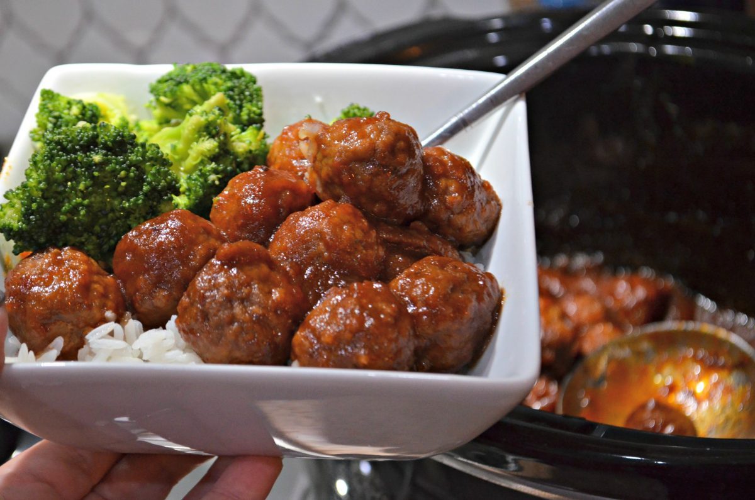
Q: Judging by the image, how wide do you think the broccoli floret @ [209, 153] is?
A: 0.036 m
Q: Give an estimate of the overall length of the meatball pile @ [296, 259].
A: 0.134 m
Q: Give me the direct distance from the meatball pile @ [296, 259] to the broccoli floret @ [209, 153].
A: 0.056 m
Q: please estimate depth for the meatball pile @ [296, 259]
A: 0.291 m
